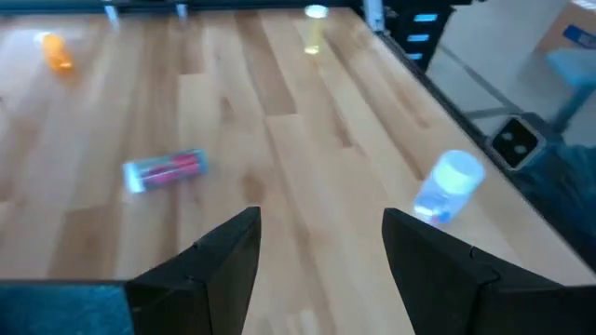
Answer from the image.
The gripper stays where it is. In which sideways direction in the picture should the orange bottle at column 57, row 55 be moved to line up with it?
Right
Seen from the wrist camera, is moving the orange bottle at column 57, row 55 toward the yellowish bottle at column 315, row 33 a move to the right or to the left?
Right
